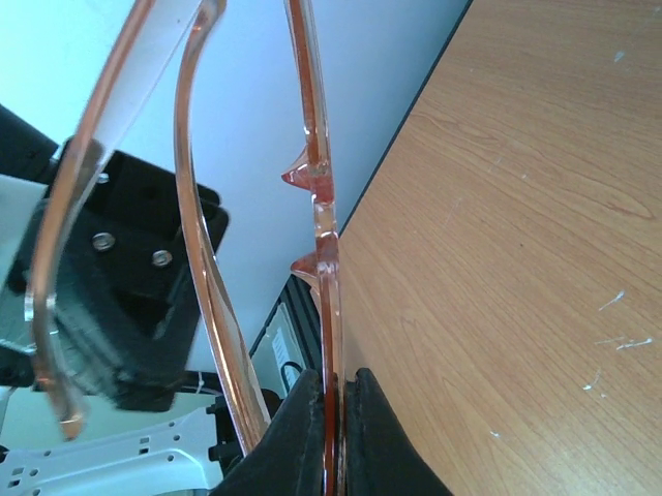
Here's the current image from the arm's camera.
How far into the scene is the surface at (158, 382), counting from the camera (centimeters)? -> 10.2 centimeters
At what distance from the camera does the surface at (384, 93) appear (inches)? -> 22.6 inches
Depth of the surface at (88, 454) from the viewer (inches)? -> 14.4 inches
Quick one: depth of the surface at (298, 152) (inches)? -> 23.1 inches
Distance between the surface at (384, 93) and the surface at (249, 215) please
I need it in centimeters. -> 26.7 centimeters
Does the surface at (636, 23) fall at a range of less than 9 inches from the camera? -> No
